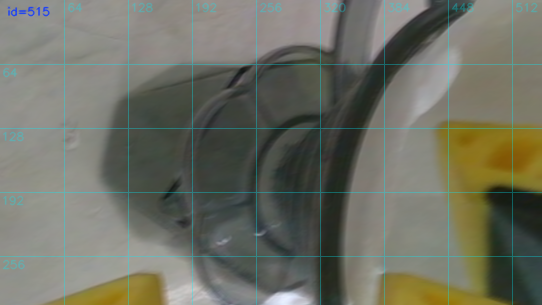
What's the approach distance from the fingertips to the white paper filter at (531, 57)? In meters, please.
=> 0.042 meters
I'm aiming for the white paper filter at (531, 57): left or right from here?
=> Right
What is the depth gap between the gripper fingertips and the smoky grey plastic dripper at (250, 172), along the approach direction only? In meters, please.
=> 0.068 meters
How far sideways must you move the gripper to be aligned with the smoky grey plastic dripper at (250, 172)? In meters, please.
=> 0.006 meters to the left
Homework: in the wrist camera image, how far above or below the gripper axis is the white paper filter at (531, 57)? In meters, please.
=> 0.032 meters up
